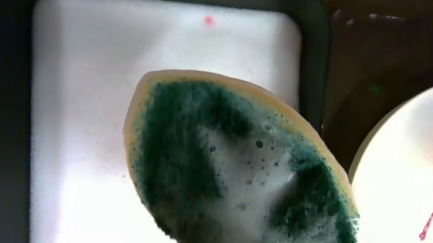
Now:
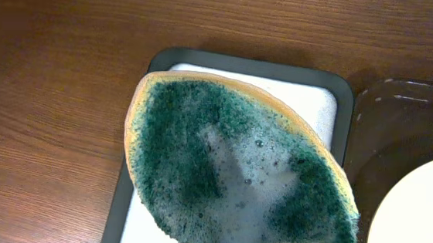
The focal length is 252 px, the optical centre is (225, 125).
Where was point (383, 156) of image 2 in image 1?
[357, 96]
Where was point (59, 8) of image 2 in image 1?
out of view
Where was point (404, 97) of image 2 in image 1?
[379, 16]
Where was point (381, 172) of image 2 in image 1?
[355, 116]
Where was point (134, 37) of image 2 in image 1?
out of view
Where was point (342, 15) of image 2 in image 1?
out of view
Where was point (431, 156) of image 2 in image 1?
[406, 89]
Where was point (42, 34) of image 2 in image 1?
out of view
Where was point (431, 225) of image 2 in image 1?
[405, 166]
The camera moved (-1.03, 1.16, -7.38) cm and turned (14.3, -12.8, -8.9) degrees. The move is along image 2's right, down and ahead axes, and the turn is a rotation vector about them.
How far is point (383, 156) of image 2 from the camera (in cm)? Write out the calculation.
Same point in image 1: (357, 96)
Lens distortion: small
Without the rotation = (357, 96) rotated by (-14.3, 12.8, 8.9) degrees = (441, 189)
Shift in x = 441 - 383 = 58 px
Pixels from centre = 441 - 225 = 216 px
Depth = (focal length × move right - pixels from centre × move ahead) / shift = (252 × (-1.03) - 216 × (-7.38)) / 58 = (-259.56 - (-1594.08)) / 58 = 1334.52 / 58 = 23.0 cm
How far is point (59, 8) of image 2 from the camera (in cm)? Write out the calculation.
Same point in image 1: out of view, so can't triangulate
Depth ≈ 31.6 cm
